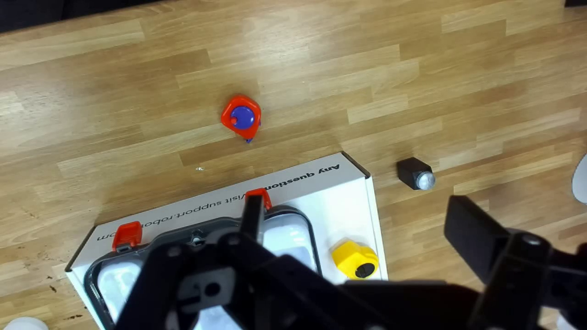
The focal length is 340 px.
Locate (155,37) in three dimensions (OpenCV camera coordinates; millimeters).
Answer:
(-185, -174, 452)

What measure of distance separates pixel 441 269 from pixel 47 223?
73.7 centimetres

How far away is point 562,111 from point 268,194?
581 millimetres

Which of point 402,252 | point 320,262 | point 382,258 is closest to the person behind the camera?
point 320,262

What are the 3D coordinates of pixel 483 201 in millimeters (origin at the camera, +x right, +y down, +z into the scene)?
(381, 71, 678)

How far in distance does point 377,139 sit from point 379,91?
0.080 meters

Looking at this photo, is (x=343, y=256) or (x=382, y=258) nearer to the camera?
(x=343, y=256)

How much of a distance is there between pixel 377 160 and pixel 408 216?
14.6 cm

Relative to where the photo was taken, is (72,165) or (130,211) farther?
(130,211)

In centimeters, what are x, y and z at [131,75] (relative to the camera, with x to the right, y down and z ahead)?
(-22.3, -12.5, 46.3)

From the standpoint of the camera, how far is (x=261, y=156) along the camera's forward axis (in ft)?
1.788

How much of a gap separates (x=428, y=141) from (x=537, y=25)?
10.04 inches

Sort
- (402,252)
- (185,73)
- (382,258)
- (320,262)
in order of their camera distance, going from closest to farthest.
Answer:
(185,73), (320,262), (382,258), (402,252)

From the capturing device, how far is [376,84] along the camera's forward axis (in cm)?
53.9

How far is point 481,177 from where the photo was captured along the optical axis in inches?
25.71

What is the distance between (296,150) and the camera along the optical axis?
55.3cm

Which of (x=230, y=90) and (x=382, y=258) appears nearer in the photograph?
(x=230, y=90)

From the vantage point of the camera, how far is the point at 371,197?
18.86 inches

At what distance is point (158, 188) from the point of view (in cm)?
53.0

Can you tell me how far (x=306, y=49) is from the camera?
49.8 centimetres

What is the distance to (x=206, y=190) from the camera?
1.797 ft

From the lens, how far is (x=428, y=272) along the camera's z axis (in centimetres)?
71.9

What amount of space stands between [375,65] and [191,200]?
360 millimetres
